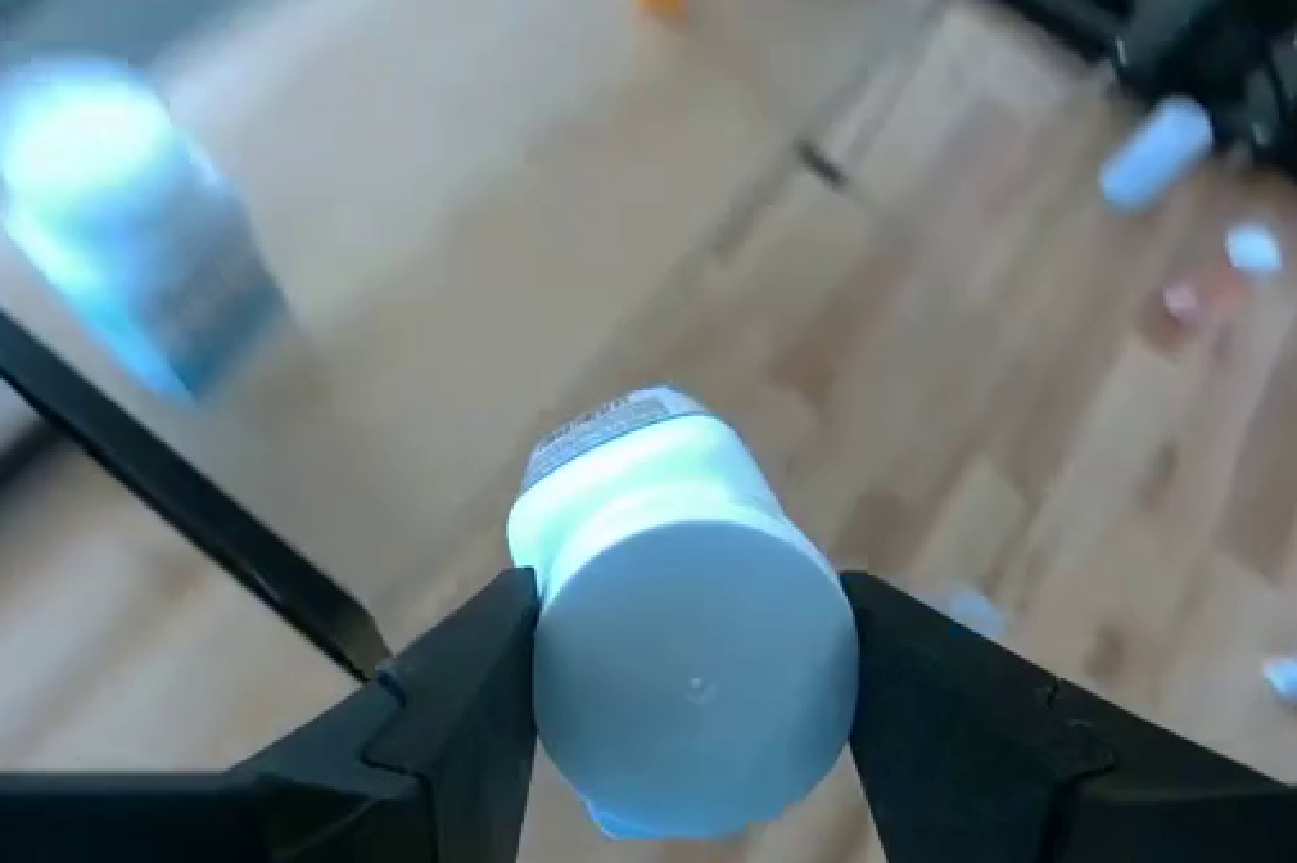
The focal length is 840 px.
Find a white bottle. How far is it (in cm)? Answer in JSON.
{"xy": [699, 625], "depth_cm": 9.1}
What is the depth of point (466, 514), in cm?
25.7
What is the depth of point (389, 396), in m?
0.268
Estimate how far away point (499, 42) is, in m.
0.332
